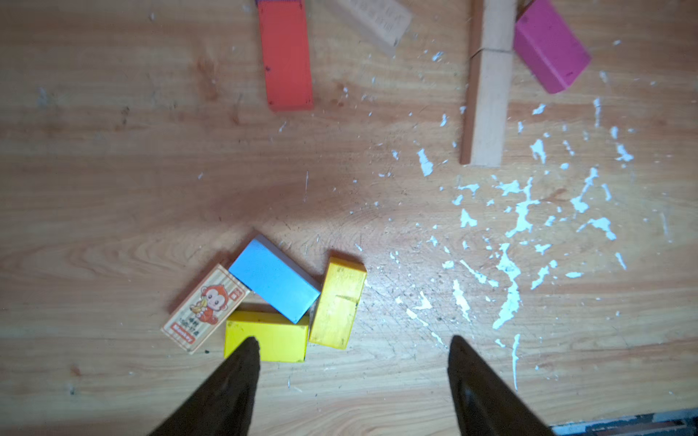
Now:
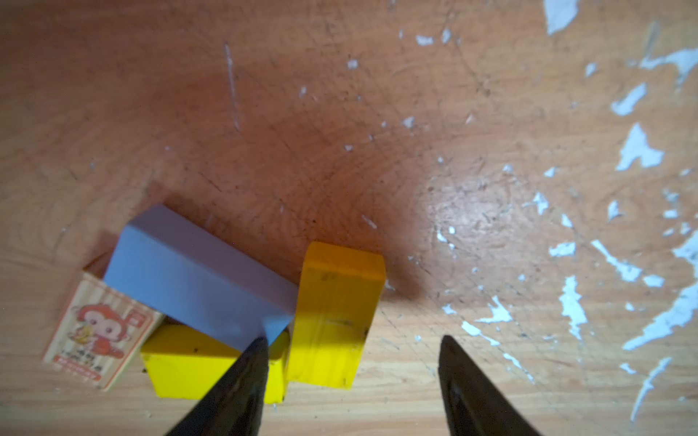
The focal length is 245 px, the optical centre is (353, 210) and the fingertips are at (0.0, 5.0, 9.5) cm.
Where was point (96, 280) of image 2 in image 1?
[224, 269]
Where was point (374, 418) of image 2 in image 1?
[356, 394]
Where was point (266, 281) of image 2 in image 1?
[306, 277]
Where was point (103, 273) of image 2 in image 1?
[229, 265]
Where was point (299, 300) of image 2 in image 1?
[324, 284]
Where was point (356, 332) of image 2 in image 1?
[351, 304]
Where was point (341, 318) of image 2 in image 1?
[344, 295]
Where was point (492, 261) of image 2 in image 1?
[417, 271]
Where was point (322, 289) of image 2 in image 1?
[337, 277]
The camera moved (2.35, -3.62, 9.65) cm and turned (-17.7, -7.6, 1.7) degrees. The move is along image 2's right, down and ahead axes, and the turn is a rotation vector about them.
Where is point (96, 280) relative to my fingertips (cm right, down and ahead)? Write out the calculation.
Match in image 1: (224, 269)
Lens distortion: small
Corrected for the turn = (224, 269) rotated by (17.7, 7.6, -1.7) degrees = (266, 194)
Shift in x = 266 - 96 = 170 px
Pixels from centre = 266 - 353 = -87 px
Depth = (focal length * move right - pixels from centre * move ahead) / shift = (245 * 2.35 - (-87) * 9.65) / 170 = (575.75 - (-839.55)) / 170 = 1415.3 / 170 = 8.3 cm
Right of the camera = (x - centre x) * depth / focal length = (96 - 353) * 8.3 / 245 = -8.7 cm
Down from the camera = (y - centre y) * depth / focal length = (280 - 210) * 8.3 / 245 = 2.4 cm
From the fingertips = (right, down, depth) - fingertips = (-8.7, 2.4, 8.3) - (0.0, 5.0, 9.5) = (-8.7, -2.6, -1.2) cm
Between the fingers? no
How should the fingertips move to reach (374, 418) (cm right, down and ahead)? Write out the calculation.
Match in image 1: (356, 394)
Lens distortion: small
Corrected for the turn = (356, 394) rotated by (17.7, 7.6, -1.7) degrees = (390, 296)
Shift in y = 296 - 418 = -122 px
Pixels from centre = 296 - 210 = 86 px
Depth = (focal length * move down - pixels from centre * move ahead) / shift = (245 * (-3.62) - 86 * 9.65) / (-122) = (-886.9 - 829.9) / (-122) = -1716.8 / (-122) = 14.1 cm
Right of the camera ≈ 1.2 cm
Down from the camera ≈ 11.2 cm
From the fingertips = (right, down, depth) - fingertips = (1.2, 11.2, 14.1) - (0.0, 5.0, 9.5) = (1.2, 6.2, 4.6) cm
Between the fingers? no
